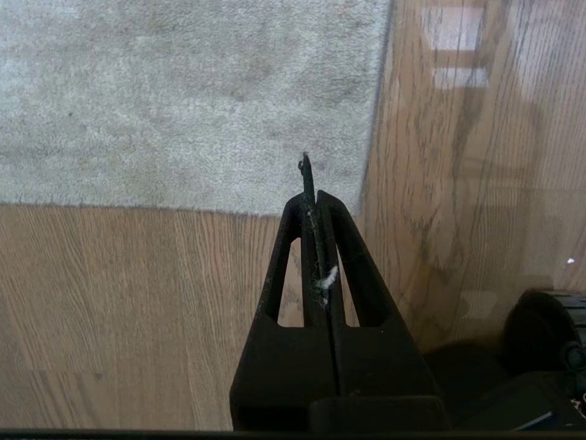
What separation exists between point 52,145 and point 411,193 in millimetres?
424

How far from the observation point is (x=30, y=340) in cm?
57.2

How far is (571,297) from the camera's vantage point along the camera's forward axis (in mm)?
467

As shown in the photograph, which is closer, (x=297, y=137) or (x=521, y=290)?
(x=297, y=137)

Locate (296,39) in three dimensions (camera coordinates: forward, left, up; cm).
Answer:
(40.3, -0.4, 18.1)

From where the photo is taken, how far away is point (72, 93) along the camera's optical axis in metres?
0.424

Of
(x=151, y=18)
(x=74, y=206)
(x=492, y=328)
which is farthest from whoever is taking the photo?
(x=492, y=328)

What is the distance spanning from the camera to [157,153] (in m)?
0.449

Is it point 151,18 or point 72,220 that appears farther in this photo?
point 72,220

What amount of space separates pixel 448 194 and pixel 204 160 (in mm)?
293

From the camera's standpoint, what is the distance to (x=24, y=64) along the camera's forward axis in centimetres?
41.3

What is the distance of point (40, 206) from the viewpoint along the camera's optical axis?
487mm

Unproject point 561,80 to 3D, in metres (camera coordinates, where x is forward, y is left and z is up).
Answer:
(0.432, -0.286, 0.149)

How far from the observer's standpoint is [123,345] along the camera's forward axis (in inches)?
22.51

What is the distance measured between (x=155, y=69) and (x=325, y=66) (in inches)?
7.03

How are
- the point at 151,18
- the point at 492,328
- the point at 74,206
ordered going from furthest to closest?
the point at 492,328
the point at 74,206
the point at 151,18

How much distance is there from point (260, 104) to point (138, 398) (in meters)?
0.496

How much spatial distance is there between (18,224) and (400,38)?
51.2cm

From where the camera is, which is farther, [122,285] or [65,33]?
[122,285]

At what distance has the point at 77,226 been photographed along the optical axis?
49.6 centimetres

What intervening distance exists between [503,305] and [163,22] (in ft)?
1.788

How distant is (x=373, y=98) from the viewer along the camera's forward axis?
1.404ft

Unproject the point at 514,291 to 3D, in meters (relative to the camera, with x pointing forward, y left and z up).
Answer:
(0.536, -0.297, -0.097)
